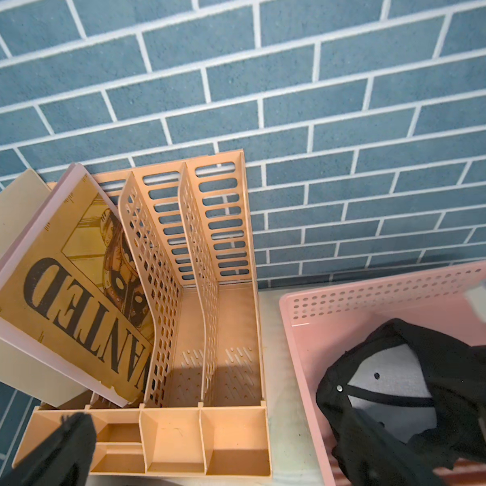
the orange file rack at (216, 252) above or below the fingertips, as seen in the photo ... Above.
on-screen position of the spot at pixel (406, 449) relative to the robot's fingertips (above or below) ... Below.
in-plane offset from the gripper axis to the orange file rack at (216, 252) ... 2 millimetres left and 131 millimetres down.
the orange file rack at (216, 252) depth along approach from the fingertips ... 402 millimetres.
